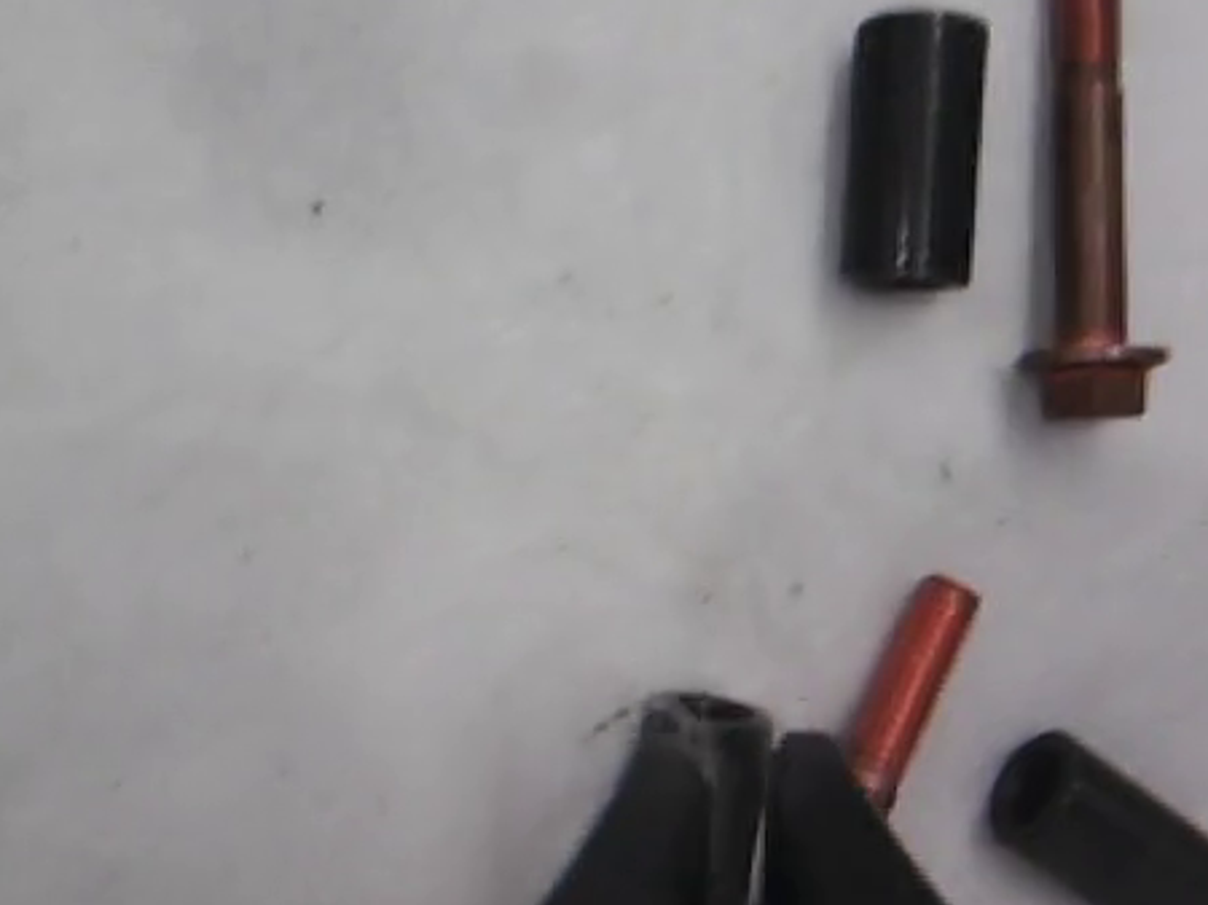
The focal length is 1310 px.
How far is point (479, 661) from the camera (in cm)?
18.1
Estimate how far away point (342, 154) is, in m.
0.169
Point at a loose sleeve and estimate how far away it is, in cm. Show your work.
Pixel: (1118, 847)
Edge pixels: (1080, 900), (1156, 796)
Span in pixels = √((1156 − 1080)² + (900 − 796)²) = 129 px
Actual span ≈ 1.9 cm
Distance = focal length × actual span / span in pixels = 1310 × 1.9 / 129 = 19.3 cm
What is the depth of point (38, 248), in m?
0.162
